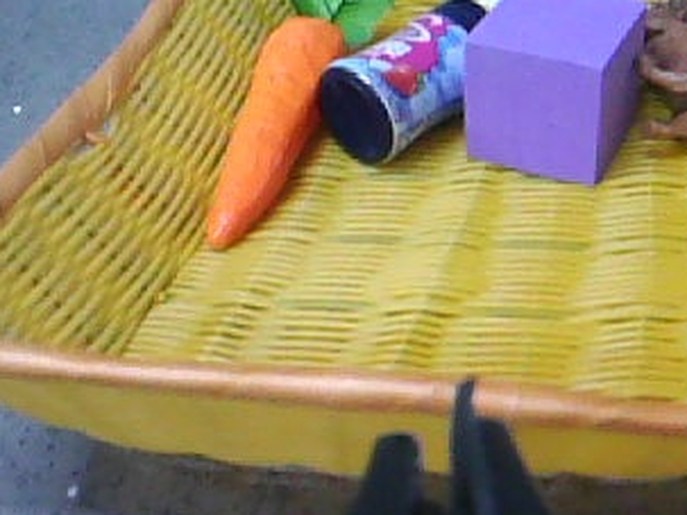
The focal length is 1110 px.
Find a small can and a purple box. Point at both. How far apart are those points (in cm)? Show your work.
Small can: pixel (382, 94), depth: about 46.2 cm
Purple box: pixel (554, 82), depth: about 44.4 cm
Offset in the image plane: about 6.9 cm
Depth offset = 46.2 - 44.4 = 1.8 cm
Total distance = sqrt(offset in the image plane^2 + depth offset^2) = sqrt(6.9^2 + 1.8^2) = 7.1 cm
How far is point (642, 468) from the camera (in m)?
0.312
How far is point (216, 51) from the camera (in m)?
0.511
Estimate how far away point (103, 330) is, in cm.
38.3
